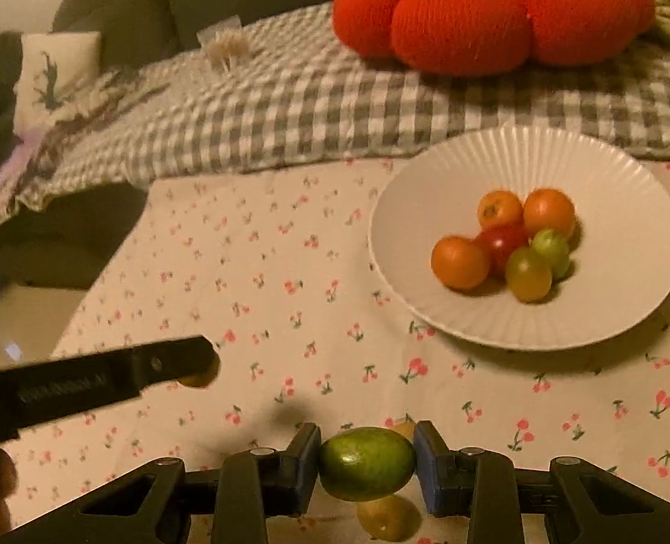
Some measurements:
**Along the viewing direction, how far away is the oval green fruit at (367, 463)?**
Its depth is about 0.11 m.

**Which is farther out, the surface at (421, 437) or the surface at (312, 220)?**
The surface at (312, 220), it's more distant.

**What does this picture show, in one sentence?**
It shows my gripper holding a green oval fruit over a cherry-patterned cloth, near a white plate of small colourful fruits.

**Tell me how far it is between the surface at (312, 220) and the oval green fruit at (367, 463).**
About 0.31 m, straight-line.

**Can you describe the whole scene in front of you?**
My gripper is holding a shiny oval green fruit above a table covered with a pale cloth printed with small red cherries, and a couple of yellowish round items are on the cloth just behind and below it. A white plate with a ribbed rim holds several small round fruits in orange, red and green, and another dark gripper-like tool reaches in from the left. Behind the table are a checkered cloth, a puffy orange-red knitted object and a light cushion with a dark design.

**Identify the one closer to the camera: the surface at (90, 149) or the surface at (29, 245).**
The surface at (90, 149) is closest.

